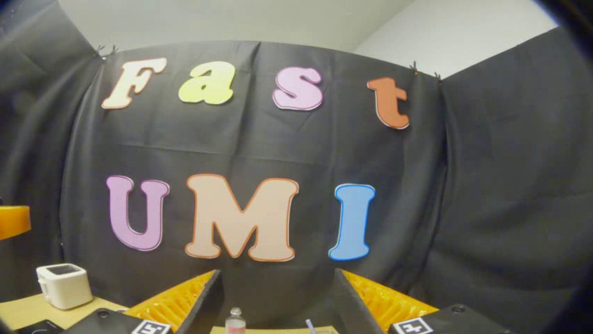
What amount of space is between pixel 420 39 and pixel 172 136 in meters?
1.69

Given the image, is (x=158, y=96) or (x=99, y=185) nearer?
(x=99, y=185)

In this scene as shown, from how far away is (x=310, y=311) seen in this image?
737 mm

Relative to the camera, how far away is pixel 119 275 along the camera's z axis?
0.59 meters

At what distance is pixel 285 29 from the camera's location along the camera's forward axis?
6.167ft

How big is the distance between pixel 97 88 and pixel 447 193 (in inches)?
67.98

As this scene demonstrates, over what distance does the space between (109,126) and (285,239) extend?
2.988 feet

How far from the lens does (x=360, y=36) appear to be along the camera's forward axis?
193.7cm

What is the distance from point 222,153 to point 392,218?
0.73m

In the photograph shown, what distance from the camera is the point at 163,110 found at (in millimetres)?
769

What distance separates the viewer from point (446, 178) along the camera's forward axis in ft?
2.76

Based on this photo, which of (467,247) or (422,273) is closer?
(467,247)

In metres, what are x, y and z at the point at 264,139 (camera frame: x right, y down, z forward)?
(-0.118, -0.118, 0.840)

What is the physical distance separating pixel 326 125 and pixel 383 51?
1.38 m

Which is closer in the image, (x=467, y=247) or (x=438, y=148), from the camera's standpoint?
(x=467, y=247)

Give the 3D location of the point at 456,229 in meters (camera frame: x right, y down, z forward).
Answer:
(0.640, 0.266, 0.696)

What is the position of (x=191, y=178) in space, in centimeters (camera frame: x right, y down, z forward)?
(-37.1, 4.5, 73.4)

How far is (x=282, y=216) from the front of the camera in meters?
0.80

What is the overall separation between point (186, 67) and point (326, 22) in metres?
1.65

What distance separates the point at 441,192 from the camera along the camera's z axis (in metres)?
0.85

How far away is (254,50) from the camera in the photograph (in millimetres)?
901
